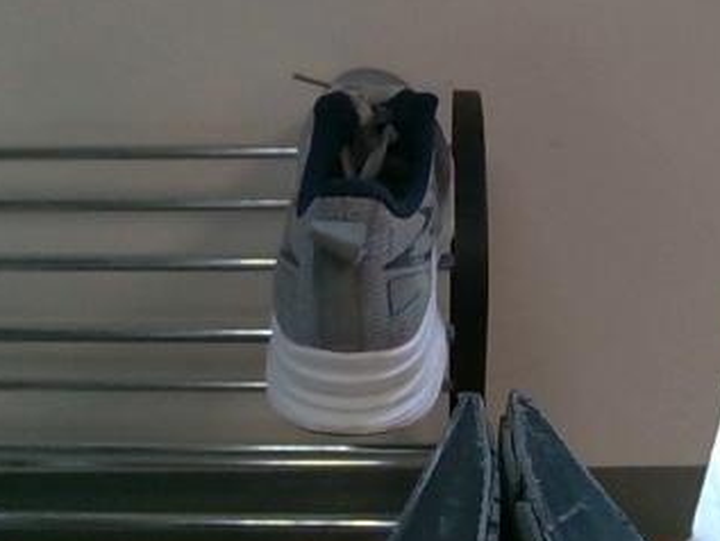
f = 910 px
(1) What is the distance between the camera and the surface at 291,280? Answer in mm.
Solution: 376
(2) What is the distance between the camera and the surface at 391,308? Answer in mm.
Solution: 381
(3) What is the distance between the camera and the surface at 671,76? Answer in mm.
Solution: 584
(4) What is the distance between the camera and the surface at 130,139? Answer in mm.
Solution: 636
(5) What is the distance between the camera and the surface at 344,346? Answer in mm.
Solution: 384
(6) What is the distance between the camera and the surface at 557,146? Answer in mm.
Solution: 620
